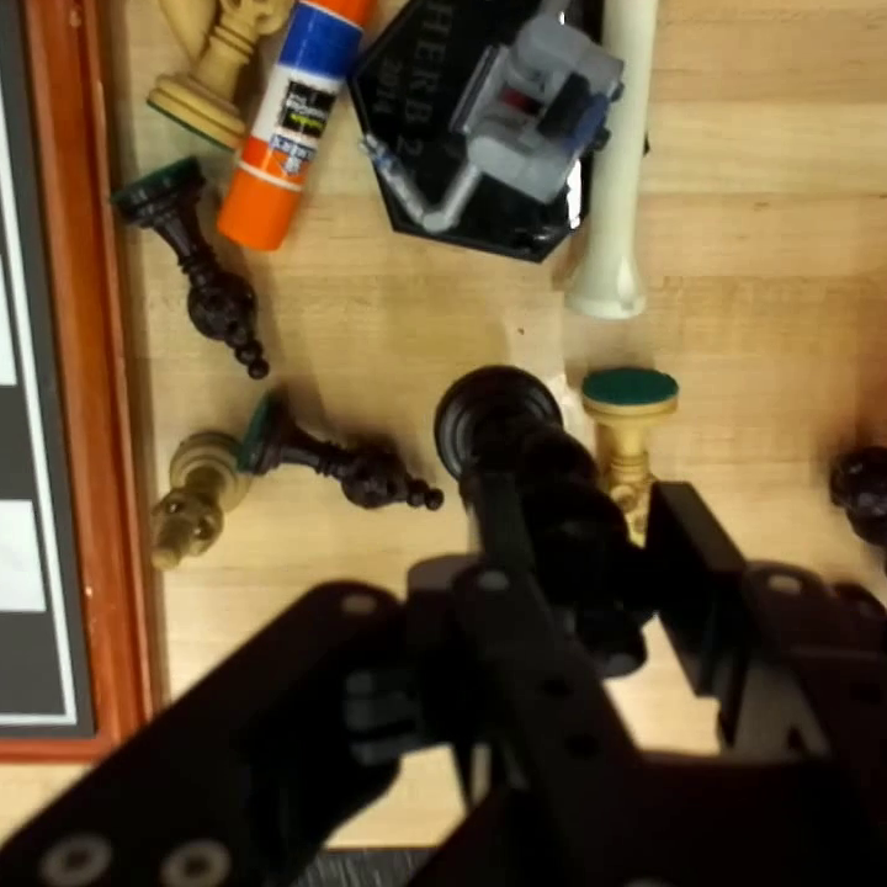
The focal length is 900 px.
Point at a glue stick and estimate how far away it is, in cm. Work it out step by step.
Pixel: (308, 72)
Edge pixels: (260, 105), (325, 129)
Size in the image = √((325 - 260)² + (129 - 105)²) = 69 px
True size ≈ 1.9 cm
Distance = focal length · true size / size in the image = 900 · 1.9 / 69 = 24.8 cm
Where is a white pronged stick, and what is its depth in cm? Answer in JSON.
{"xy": [604, 297], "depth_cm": 26.7}
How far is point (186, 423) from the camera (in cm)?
30.0
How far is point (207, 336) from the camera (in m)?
0.276
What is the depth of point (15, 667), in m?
0.307
